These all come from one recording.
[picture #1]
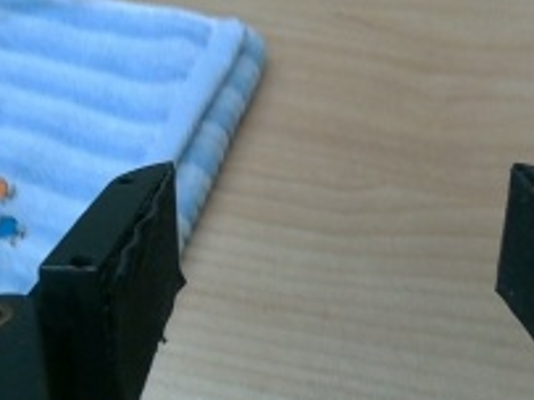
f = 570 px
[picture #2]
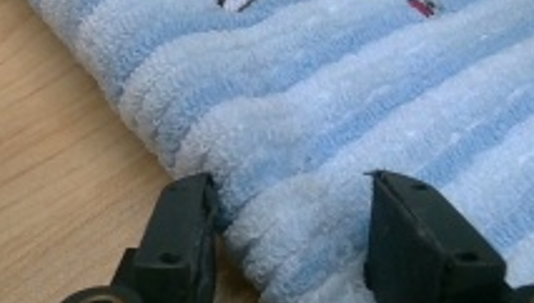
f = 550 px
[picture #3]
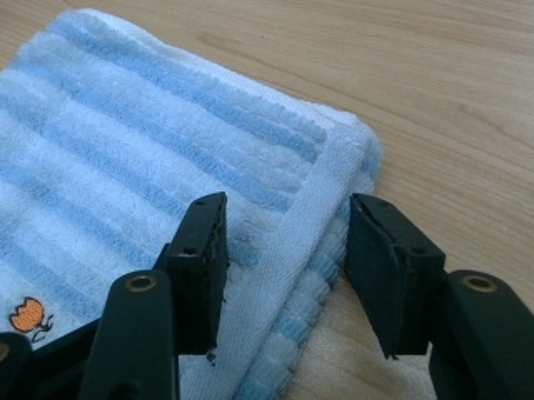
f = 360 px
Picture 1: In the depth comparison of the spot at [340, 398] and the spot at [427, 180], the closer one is the spot at [340, 398].
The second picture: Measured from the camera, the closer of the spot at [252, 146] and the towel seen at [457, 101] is the spot at [252, 146].
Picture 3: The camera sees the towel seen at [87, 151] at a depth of 117 mm.
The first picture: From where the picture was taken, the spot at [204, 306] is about 178 mm away.
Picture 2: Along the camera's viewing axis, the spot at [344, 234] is 95 mm out.
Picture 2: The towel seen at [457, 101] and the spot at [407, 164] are 25 mm apart.
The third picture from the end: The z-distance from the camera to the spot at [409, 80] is 227 mm.
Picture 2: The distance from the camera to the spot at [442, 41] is 134 mm.
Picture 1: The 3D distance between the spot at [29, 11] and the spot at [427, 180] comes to 178 mm.
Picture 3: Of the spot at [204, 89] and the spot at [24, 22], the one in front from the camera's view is the spot at [204, 89].
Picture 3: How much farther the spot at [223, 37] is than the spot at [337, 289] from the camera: 56 mm.
